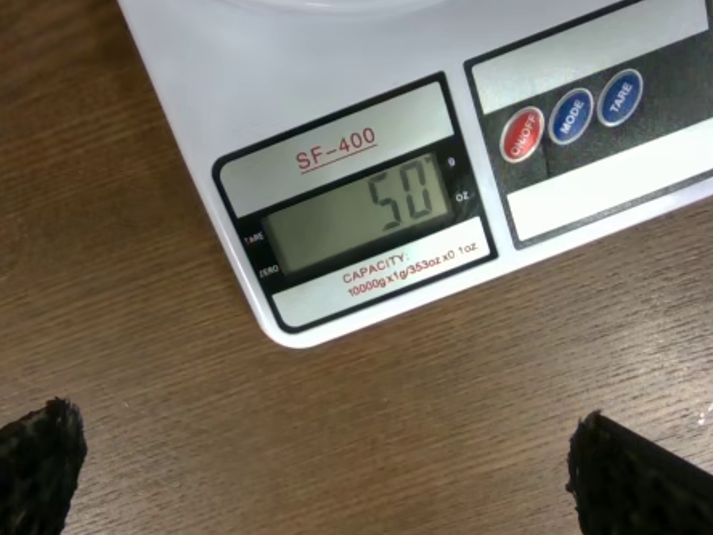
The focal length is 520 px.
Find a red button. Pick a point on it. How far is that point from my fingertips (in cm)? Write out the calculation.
Where the fingertips would meet: pixel (331, 440), depth ~ 9.5 cm
Red button: pixel (525, 126), depth ~ 14.7 cm
Forward = object depth - fingertip depth = 14.7 - 9.5 = 5.2 cm
Right of the fingertips ~ 5.4 cm
Down from the fingertips ~ -7.0 cm
Total distance = sqrt(forward**2 + right**2 + down**2) = sqrt(5.2**2 + 5.4**2 + (-7.0)**2) = 10.3 cm
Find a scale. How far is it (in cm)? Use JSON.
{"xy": [440, 118], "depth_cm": 14.4}
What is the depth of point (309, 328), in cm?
15.9
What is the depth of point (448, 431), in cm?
18.1
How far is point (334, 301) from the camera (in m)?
0.16
